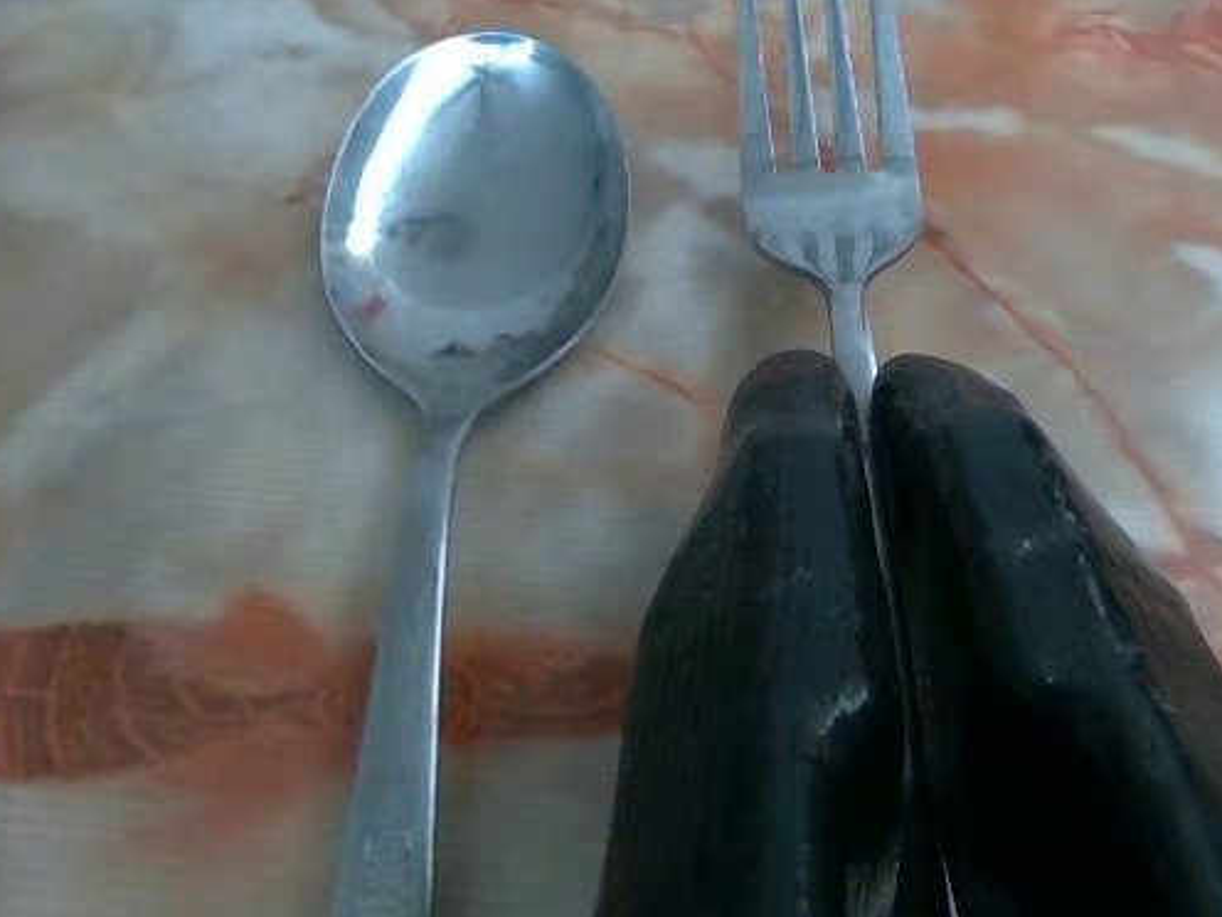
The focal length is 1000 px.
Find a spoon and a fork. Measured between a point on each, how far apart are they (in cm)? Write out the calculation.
Spoon: at (479, 183), depth ~ 12.9 cm
Fork: at (836, 225), depth ~ 14.1 cm
Offset across the image ~ 4.7 cm
Depth offset = 14.1 - 12.9 = 1.2 cm
Total distance = sqrt(offset across the image**2 + depth offset**2) = sqrt(4.7**2 + 1.2**2) = 4.9 cm
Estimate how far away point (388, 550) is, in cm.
11.2
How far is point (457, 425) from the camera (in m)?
0.122
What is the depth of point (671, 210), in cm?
14.8
